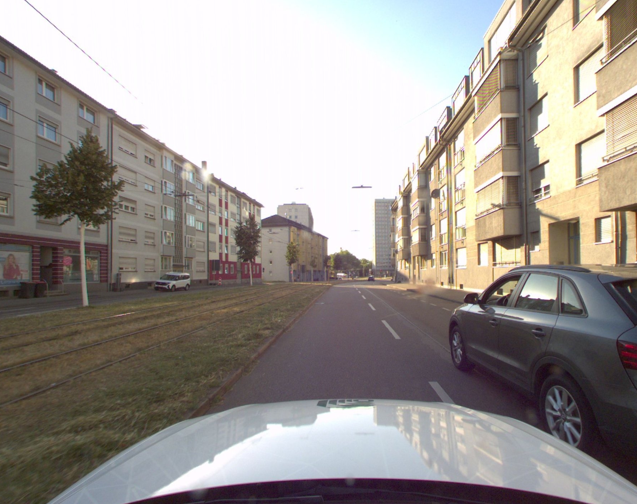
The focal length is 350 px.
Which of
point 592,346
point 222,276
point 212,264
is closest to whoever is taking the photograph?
point 592,346

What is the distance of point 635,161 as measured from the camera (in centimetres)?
830

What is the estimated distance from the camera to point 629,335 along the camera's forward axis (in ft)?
6.76

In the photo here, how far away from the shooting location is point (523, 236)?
15.4 metres

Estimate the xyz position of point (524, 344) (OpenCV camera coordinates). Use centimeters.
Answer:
(197, 87, 316)

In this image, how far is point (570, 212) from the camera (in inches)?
476

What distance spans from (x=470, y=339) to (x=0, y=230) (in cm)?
2781

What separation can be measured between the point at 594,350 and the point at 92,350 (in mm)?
8095

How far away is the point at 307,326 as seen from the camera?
391 inches

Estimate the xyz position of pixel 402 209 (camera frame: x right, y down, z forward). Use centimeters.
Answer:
(1112, -547, 4509)

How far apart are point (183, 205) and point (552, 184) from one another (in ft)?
133

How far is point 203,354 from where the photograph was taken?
6.24m

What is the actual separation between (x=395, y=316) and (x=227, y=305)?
868 cm

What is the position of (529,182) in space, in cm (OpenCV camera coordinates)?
(938, -301, 1497)

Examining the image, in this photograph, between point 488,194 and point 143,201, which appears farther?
point 143,201

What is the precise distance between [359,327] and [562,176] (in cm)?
991

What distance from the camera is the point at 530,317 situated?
10.4ft

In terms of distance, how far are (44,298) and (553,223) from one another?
96.0 ft

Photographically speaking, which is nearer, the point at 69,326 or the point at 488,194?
the point at 69,326

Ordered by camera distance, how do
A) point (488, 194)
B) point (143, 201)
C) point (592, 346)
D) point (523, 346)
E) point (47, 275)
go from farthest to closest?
point (143, 201), point (47, 275), point (488, 194), point (523, 346), point (592, 346)

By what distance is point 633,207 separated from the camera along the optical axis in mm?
8828

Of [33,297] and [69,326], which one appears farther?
[33,297]

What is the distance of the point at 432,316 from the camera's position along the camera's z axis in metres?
11.5
